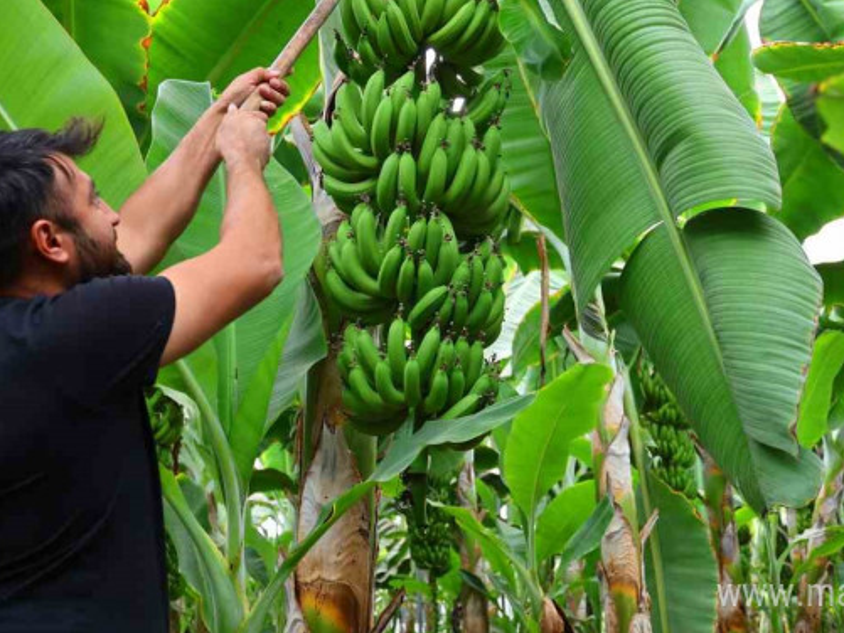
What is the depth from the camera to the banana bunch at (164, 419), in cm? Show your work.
Edge pixels: (157, 390), (168, 448)
True size parallel to the image plane ≈ 14.1 cm
Apparent size = sqrt((168 - 157)^2 + (448 - 390)^2) = 59 px
Focal length ≈ 1010 px
Depth = focal length * true size / apparent size = 1010 * 14.1 / 59 = 241.4 cm
